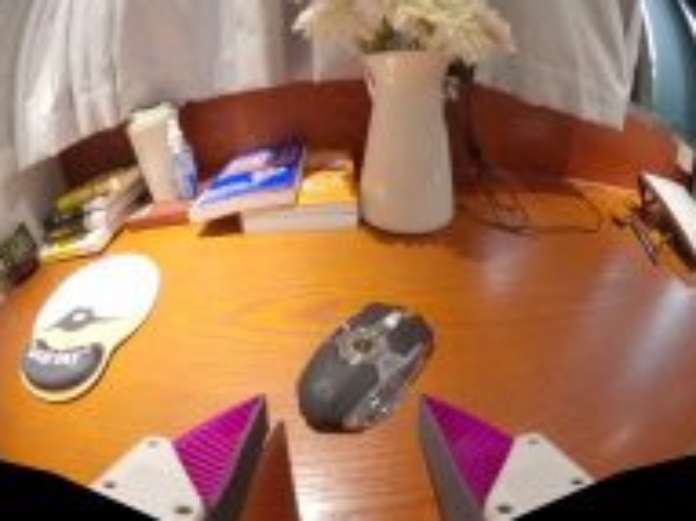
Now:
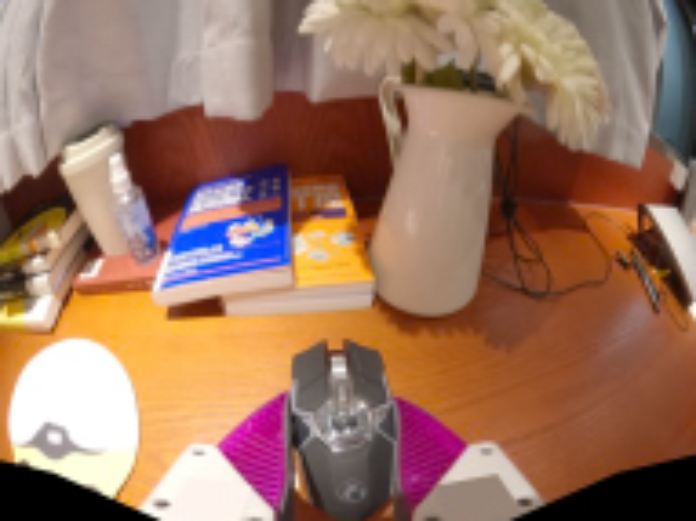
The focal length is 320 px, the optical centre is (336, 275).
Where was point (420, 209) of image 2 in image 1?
[385, 140]
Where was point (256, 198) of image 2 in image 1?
[278, 158]
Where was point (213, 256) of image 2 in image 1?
[238, 187]
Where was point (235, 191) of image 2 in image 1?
[262, 156]
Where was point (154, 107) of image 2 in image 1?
[203, 91]
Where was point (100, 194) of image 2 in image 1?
[157, 149]
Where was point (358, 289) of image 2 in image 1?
[345, 209]
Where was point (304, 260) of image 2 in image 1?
[307, 192]
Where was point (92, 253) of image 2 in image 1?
[145, 202]
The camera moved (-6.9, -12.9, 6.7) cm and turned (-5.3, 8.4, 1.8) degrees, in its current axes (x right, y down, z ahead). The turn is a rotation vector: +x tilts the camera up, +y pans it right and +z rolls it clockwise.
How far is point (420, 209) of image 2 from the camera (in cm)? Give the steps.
In image 1: (385, 140)
Lens distortion: too large to triangulate
Depth by eye ≈ 26.1 cm
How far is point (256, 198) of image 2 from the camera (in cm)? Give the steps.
In image 1: (278, 158)
Lens distortion: too large to triangulate
Depth by eye ≈ 37.1 cm
